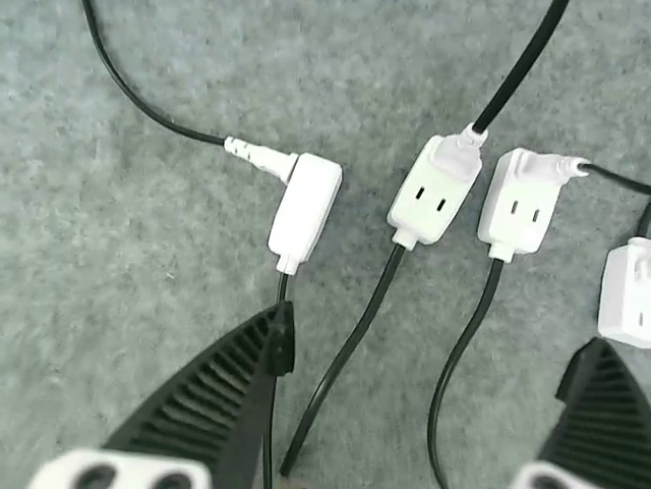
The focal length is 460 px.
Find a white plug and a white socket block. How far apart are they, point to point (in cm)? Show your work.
White plug: at (527, 182), depth ≈ 23.3 cm
White socket block: at (315, 180), depth ≈ 20.7 cm
Difference across the image ≈ 10.6 cm
Depth difference = 23.3 - 20.7 = 2.6 cm
Distance = √(difference across the image² + depth difference²) = √(10.6² + 2.6²) = 10.9 cm
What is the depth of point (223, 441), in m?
0.082
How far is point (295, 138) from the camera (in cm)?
24.4
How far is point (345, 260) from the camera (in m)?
0.241
